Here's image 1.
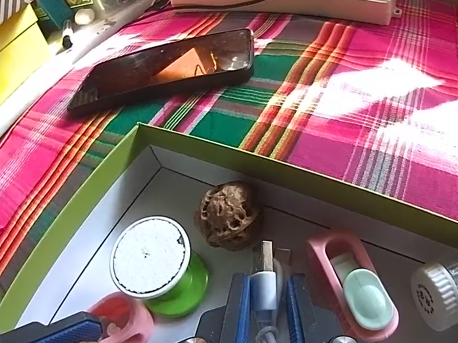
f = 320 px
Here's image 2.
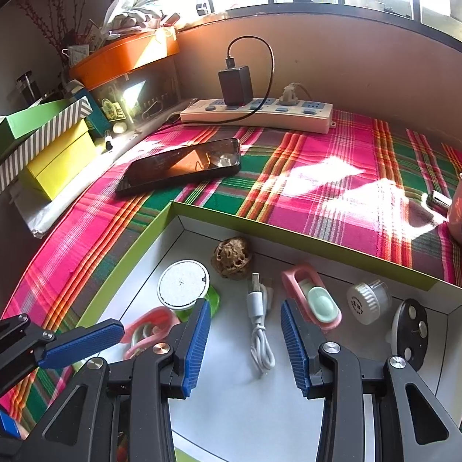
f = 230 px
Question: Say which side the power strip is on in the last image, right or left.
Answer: right

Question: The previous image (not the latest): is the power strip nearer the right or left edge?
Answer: right

